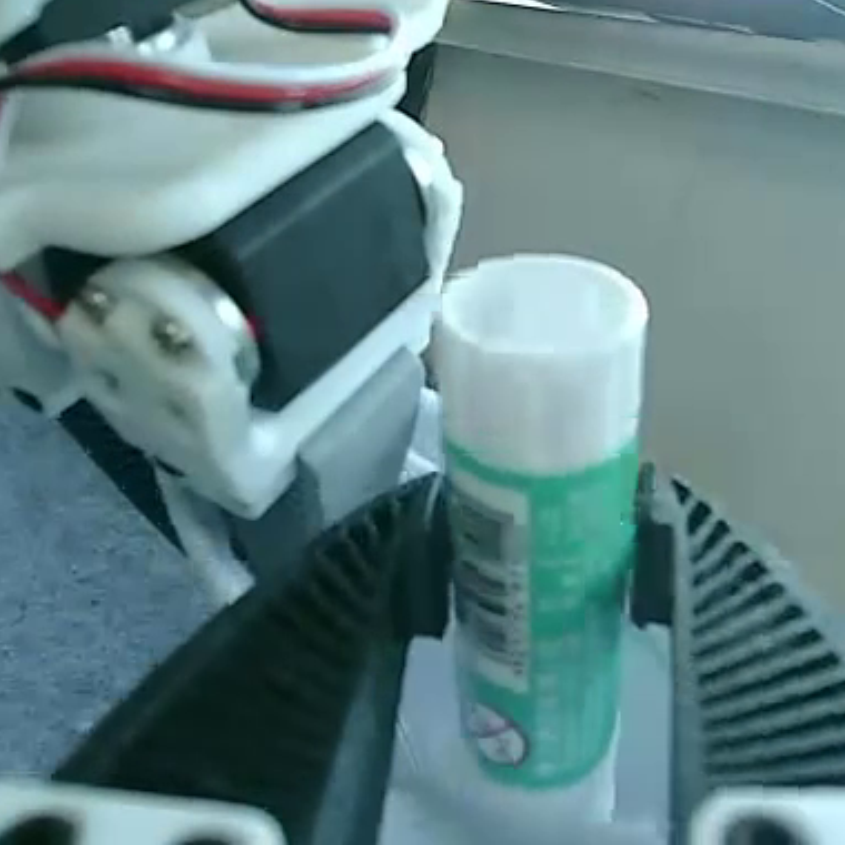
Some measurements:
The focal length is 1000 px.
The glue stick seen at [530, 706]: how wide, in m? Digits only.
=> 0.021
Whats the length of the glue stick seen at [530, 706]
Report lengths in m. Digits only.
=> 0.067
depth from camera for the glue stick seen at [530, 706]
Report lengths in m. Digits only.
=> 0.121
